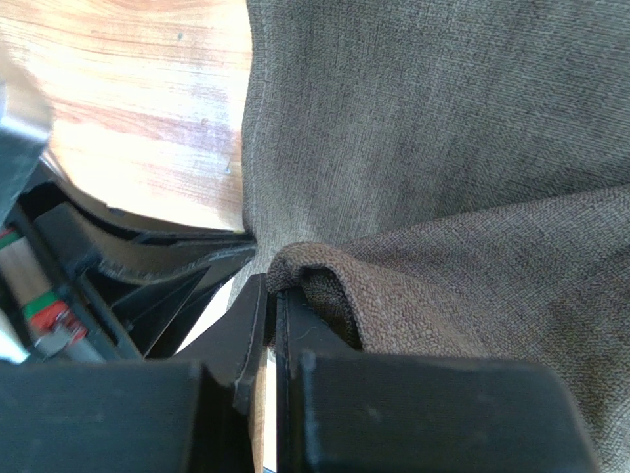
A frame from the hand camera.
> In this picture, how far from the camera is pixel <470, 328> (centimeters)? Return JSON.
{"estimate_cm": 15.7}
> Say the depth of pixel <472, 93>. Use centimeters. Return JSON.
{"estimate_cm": 15.2}
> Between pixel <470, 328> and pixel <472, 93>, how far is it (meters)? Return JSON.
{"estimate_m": 0.083}
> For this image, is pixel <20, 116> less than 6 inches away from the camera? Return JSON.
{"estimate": true}
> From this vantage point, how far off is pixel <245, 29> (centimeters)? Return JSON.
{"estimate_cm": 17.1}
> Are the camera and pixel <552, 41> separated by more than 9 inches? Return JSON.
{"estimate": false}
